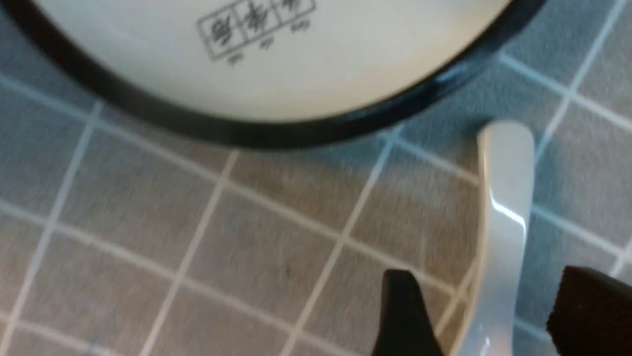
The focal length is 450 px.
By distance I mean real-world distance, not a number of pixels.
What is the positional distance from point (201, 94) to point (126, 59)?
0.024m

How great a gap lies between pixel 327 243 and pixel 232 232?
0.034 m

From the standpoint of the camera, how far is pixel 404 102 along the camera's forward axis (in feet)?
0.428

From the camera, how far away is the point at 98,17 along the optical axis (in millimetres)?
135

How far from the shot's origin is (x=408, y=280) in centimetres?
10.2

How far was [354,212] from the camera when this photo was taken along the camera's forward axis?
16.0 centimetres

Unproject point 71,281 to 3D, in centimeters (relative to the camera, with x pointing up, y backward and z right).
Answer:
(-3.5, -16.5, -9.3)

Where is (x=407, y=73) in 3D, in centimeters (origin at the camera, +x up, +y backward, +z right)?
(3.3, -13.2, 2.4)

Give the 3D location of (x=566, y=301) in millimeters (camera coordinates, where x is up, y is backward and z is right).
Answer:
(-27, -105, 56)

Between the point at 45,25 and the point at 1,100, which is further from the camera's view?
the point at 1,100

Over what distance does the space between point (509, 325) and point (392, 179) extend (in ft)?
0.232

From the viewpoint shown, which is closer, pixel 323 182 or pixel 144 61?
pixel 144 61

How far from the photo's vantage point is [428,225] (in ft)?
0.526

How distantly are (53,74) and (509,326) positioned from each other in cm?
18.4

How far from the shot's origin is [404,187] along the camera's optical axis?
6.21 inches

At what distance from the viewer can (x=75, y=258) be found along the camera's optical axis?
6.43 inches

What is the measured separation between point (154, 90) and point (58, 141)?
0.048 meters

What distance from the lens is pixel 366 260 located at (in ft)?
0.535

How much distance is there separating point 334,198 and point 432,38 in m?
0.062

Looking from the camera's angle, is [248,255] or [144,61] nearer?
[144,61]

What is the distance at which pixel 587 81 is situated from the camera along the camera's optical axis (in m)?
0.150
